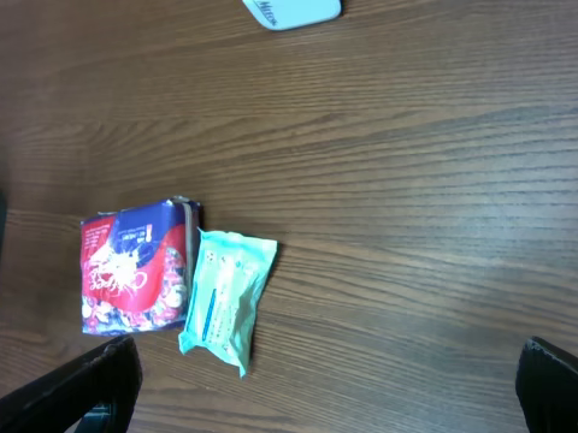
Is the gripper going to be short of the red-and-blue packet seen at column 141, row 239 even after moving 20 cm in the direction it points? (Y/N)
Y

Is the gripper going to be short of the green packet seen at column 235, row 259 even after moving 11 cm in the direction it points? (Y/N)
Y

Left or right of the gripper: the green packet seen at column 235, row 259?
left

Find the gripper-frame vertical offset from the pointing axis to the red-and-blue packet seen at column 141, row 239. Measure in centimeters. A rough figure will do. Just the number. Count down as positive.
11

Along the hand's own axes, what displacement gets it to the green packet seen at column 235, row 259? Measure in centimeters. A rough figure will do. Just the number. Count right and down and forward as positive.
-9, 12, 25

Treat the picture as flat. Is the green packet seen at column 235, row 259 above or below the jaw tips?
above

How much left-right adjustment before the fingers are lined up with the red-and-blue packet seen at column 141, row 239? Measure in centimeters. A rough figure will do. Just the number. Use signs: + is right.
-18

